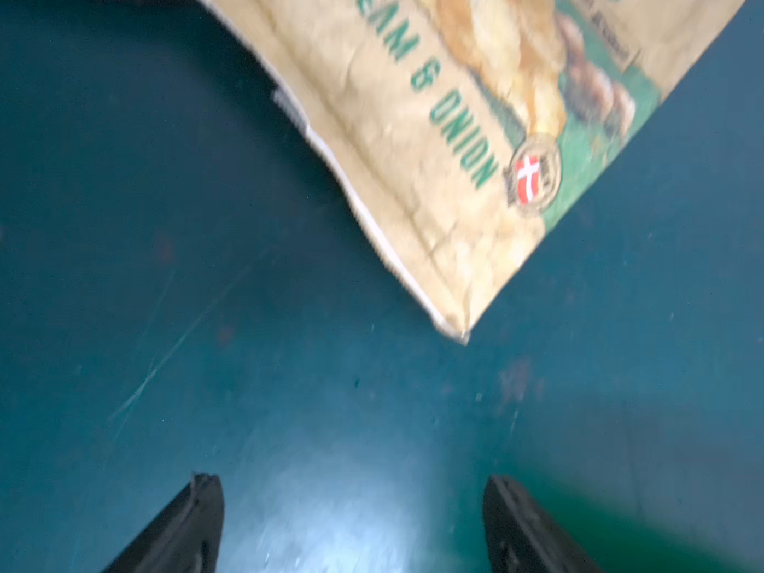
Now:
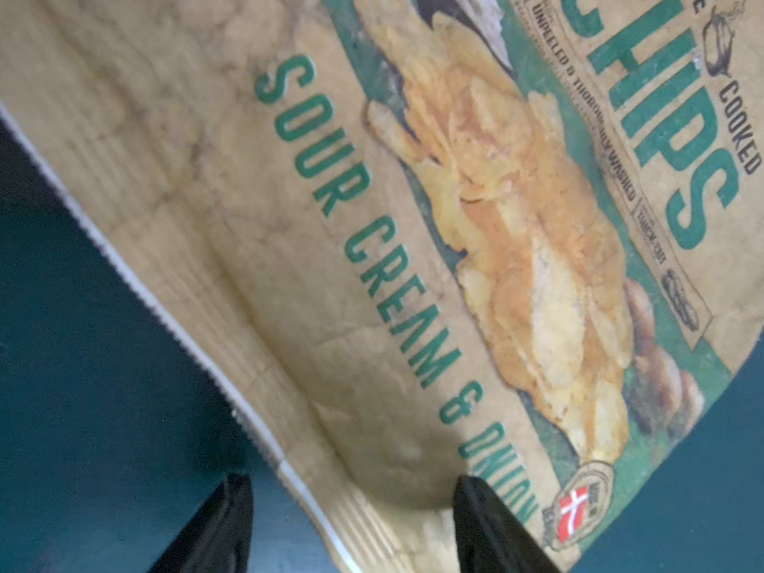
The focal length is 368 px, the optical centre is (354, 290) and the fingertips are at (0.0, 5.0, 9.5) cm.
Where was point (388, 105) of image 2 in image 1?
out of view
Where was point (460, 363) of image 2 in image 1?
[421, 45]
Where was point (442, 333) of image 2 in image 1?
[404, 22]
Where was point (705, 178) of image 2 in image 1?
out of view
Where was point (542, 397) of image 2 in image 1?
[488, 77]
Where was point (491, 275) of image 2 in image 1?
out of view
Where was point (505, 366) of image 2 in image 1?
[455, 49]
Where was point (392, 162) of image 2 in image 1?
out of view
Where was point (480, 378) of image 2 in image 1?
[437, 56]
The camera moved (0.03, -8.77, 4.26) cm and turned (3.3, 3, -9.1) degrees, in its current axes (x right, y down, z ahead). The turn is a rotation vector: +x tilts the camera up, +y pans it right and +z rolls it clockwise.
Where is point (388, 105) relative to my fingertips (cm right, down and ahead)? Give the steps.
In image 1: out of view, so can't triangulate
Depth: about 8.6 cm
Right of the camera: about 0.8 cm
Down from the camera: about -4.0 cm
Offset = (right, down, depth) - fingertips = (0.8, -4.0, 8.6) - (0.0, 5.0, 9.5) = (0.8, -9.0, -0.9) cm
Between the fingers? no
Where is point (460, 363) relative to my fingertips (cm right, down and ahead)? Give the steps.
In image 1: (421, 45)
Lens distortion: small, but non-square pixels can throw off triangulation
Depth: about 9.0 cm
Right of the camera = (x - centre x) * depth / focal length = (460 - 354) * 9.0 / 368 = 2.6 cm
Down from the camera = (y - centre y) * depth / focal length = (363 - 290) * 9.0 / 368 = 1.8 cm
Offset = (right, down, depth) - fingertips = (2.6, 1.8, 9.0) - (0.0, 5.0, 9.5) = (2.6, -3.2, -0.5) cm
Between the fingers? no
